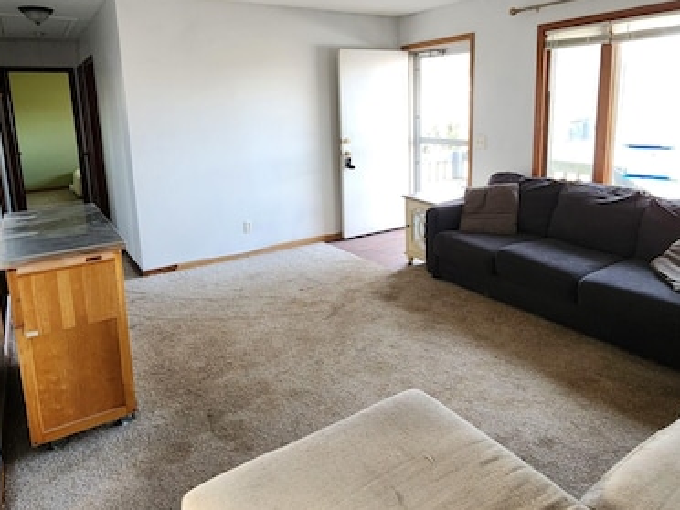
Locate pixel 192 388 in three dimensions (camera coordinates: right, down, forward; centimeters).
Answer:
(-76, 66, 254)

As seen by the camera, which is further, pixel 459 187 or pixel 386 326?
pixel 459 187

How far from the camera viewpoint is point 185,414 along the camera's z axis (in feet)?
7.70

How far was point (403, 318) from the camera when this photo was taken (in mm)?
3261

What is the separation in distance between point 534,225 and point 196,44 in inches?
122

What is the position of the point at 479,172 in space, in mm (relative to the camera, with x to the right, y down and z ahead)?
(1309, -802, 4497)

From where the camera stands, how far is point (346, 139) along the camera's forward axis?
479 centimetres

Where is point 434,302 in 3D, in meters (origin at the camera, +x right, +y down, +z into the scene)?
(0.66, 0.31, 3.50)

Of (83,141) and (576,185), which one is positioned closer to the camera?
(576,185)

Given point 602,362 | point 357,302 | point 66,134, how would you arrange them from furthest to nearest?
point 66,134
point 357,302
point 602,362

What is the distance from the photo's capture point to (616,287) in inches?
107

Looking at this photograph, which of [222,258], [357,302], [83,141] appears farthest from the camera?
[83,141]

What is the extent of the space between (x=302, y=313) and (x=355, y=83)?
8.35ft

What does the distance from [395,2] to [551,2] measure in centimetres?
138

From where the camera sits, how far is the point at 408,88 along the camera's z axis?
5120 millimetres

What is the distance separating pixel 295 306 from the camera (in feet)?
11.4

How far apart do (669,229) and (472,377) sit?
1.58 meters

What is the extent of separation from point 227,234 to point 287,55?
70.3 inches

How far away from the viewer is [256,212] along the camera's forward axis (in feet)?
14.9

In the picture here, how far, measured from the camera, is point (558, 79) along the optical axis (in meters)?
3.76

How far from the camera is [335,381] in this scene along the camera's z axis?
259cm

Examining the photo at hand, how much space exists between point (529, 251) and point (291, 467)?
243 centimetres

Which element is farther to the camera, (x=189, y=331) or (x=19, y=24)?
(x=19, y=24)
